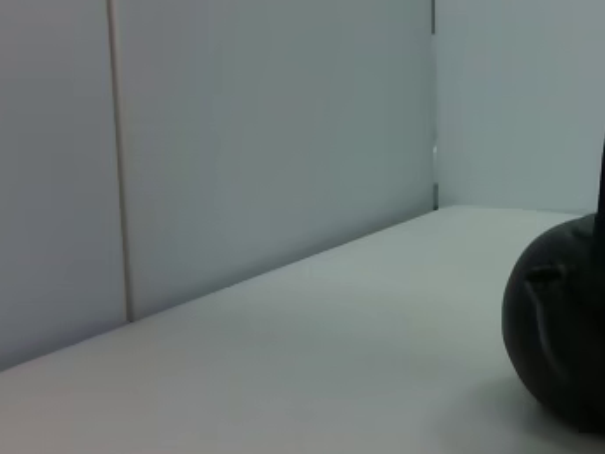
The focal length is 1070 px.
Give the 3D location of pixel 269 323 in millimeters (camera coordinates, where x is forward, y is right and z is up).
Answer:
(668, -21, -60)

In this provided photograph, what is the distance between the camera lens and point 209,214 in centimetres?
73.6

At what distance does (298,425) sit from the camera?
1.666ft

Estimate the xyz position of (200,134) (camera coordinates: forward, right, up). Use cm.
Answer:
(71.9, -6.8, 6.3)

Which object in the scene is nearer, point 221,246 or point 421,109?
point 221,246

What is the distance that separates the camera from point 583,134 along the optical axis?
917 millimetres

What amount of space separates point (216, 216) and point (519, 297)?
0.981 ft

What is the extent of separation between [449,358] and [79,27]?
286mm

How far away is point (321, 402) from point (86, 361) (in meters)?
0.152

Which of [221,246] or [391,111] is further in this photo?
[391,111]

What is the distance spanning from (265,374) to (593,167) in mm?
454

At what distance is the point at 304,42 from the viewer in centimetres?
80.6

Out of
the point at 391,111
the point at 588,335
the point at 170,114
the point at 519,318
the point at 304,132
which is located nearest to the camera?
the point at 588,335

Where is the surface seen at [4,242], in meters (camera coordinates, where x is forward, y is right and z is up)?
(0.600, -0.164, -0.008)

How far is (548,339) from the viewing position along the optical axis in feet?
1.446

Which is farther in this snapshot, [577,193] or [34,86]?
[577,193]

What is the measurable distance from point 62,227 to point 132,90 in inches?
3.86

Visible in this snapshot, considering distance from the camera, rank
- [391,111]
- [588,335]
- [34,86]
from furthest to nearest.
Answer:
[391,111] → [34,86] → [588,335]

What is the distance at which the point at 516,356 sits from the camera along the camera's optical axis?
0.493 meters

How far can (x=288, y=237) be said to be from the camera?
0.813 meters

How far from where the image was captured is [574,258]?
46.6 cm

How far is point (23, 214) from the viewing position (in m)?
0.608

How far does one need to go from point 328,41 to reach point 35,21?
287 mm
